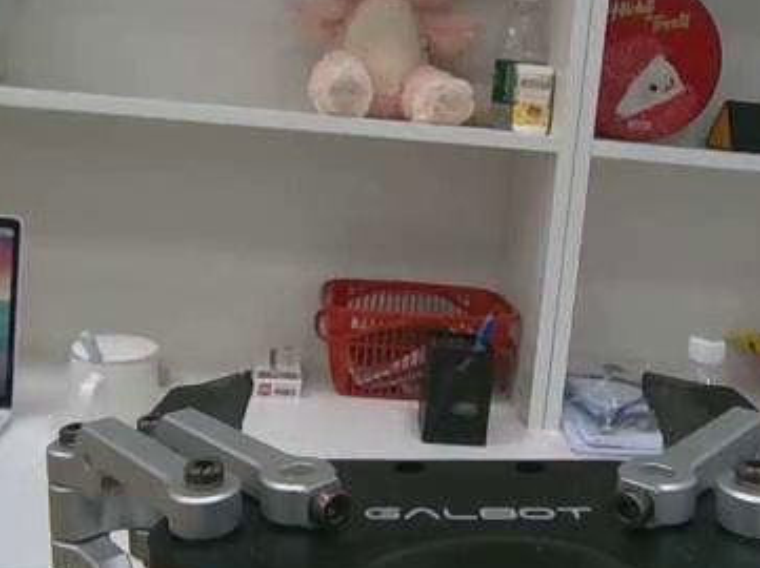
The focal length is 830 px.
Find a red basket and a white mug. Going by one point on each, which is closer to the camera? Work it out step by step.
Red basket: pixel (373, 325), depth: about 100.2 cm
White mug: pixel (112, 367), depth: about 80.3 cm
Compare the depths: 80.3 < 100.2
Closer: white mug
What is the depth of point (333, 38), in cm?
104.4
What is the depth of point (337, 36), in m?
1.042
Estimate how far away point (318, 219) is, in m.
1.169
